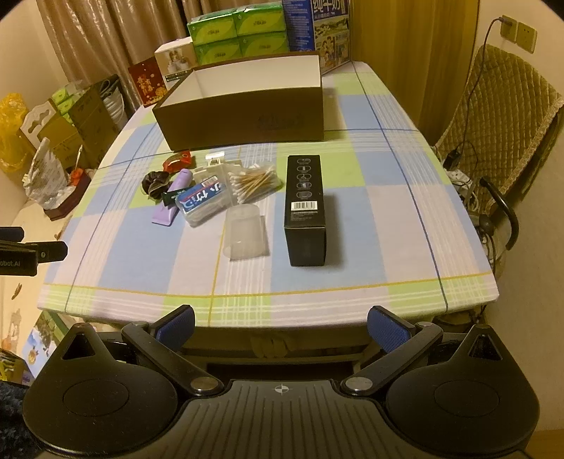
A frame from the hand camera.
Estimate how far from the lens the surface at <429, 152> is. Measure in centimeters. Looks like 43.6 centimeters.
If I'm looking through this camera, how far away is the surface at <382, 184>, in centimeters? Its depth is about 40.0 centimeters.
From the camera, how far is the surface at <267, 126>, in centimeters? Depth: 46.5 centimeters.
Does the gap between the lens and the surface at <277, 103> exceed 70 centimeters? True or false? False
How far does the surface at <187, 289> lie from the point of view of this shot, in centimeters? About 33.6 centimeters from the camera.
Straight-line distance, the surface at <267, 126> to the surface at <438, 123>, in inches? Just about 35.1 inches.
